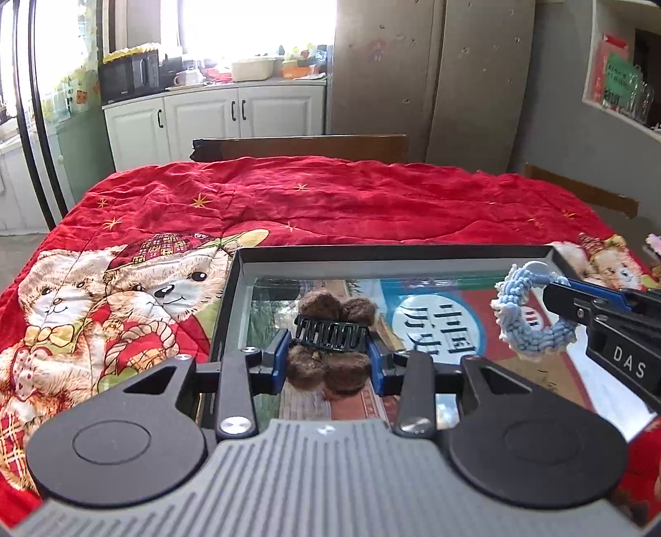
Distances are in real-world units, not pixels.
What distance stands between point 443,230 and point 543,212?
220 mm

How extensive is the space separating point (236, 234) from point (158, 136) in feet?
5.347

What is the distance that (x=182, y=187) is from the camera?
38.7cm

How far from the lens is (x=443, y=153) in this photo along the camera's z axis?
4.152ft

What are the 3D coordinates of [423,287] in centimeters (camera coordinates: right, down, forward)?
(8.3, 2.1, 25.6)

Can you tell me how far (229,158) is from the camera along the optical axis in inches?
23.47

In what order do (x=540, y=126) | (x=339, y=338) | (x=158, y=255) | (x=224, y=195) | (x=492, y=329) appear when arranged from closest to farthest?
(x=339, y=338)
(x=492, y=329)
(x=158, y=255)
(x=224, y=195)
(x=540, y=126)

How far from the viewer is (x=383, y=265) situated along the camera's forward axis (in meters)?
0.257

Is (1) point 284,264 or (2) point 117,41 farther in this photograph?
(2) point 117,41

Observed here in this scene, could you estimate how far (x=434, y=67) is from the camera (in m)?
1.036

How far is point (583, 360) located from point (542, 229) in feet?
0.768

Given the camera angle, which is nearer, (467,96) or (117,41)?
(467,96)

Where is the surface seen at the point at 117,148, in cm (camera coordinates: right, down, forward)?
(-131.6, -71.9, 150.7)

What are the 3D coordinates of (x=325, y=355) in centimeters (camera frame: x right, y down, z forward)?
(-0.1, 4.2, 13.3)

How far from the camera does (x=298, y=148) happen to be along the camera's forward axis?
1.960 ft

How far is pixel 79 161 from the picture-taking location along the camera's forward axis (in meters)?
1.368

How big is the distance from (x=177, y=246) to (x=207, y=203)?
8.8 cm

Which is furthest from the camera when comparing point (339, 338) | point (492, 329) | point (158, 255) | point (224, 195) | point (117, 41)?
point (117, 41)

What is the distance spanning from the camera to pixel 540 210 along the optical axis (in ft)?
1.336

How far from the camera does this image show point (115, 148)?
1.508m

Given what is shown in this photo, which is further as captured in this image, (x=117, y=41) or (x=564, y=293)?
(x=117, y=41)

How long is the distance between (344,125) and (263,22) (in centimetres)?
111.5

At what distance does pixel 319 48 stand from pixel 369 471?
1.902m
